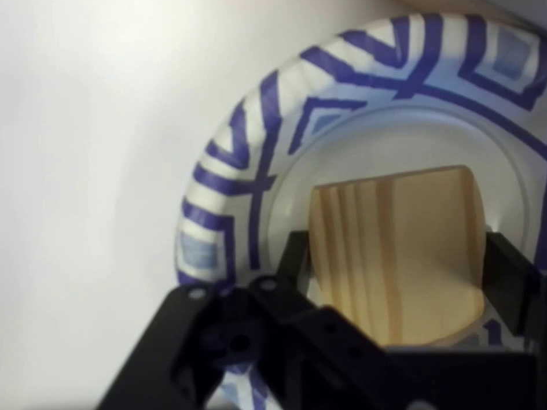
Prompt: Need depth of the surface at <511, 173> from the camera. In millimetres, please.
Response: ~142 mm

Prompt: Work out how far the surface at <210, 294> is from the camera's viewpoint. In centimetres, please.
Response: ~11.3 cm

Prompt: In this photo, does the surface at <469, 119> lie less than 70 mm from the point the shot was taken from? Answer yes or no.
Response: No

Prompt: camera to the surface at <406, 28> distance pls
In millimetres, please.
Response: ~105 mm

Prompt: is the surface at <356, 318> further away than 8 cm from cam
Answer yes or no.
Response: Yes

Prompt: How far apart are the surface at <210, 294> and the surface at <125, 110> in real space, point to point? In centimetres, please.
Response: ~7.1 cm

